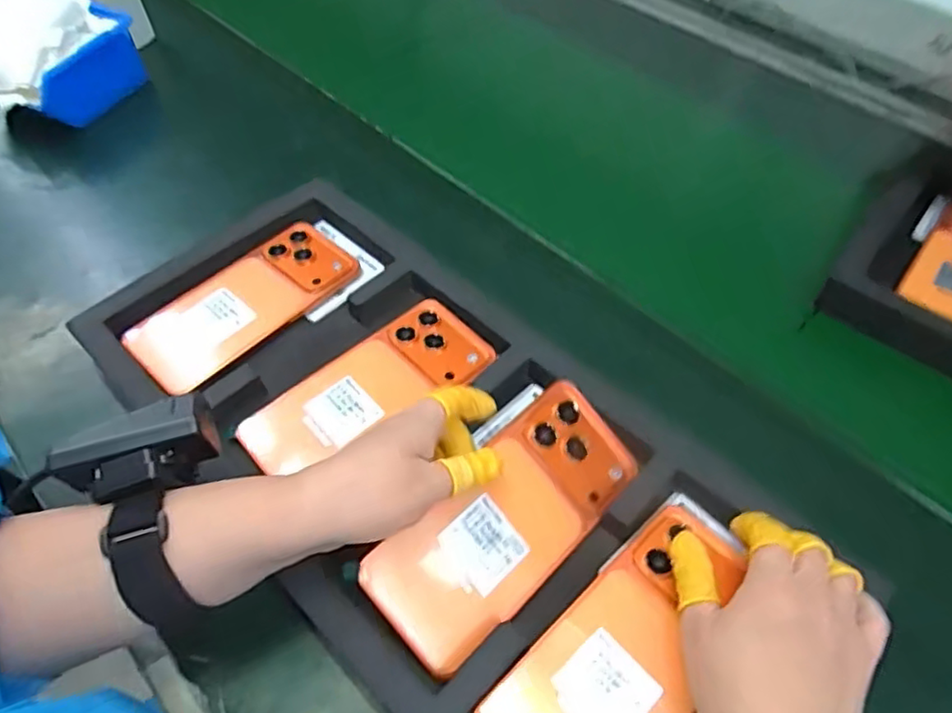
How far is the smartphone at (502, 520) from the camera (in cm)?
34.8
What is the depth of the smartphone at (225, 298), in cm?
46.9
